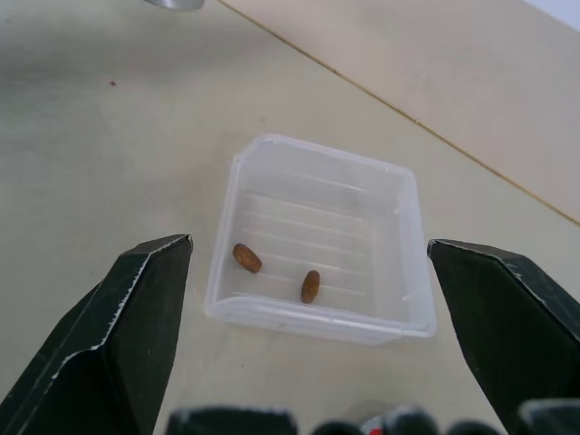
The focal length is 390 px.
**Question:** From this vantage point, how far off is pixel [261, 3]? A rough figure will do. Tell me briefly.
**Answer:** 386 millimetres, roughly.

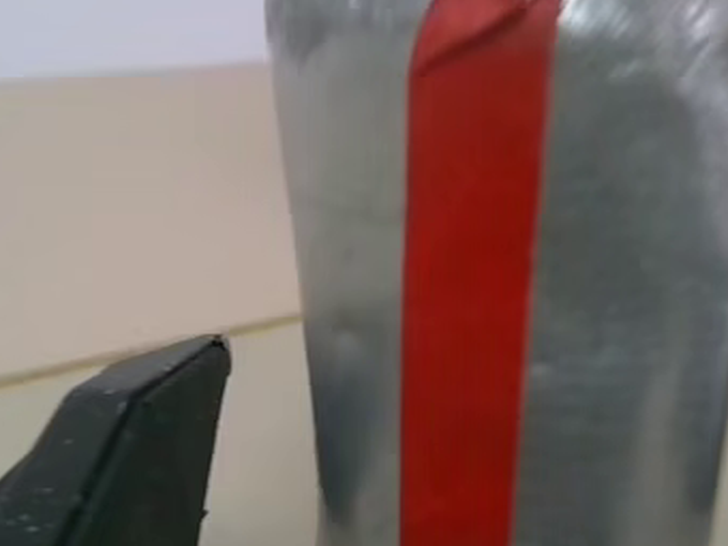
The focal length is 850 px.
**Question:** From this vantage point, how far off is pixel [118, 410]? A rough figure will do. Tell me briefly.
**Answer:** 75 millimetres, roughly.

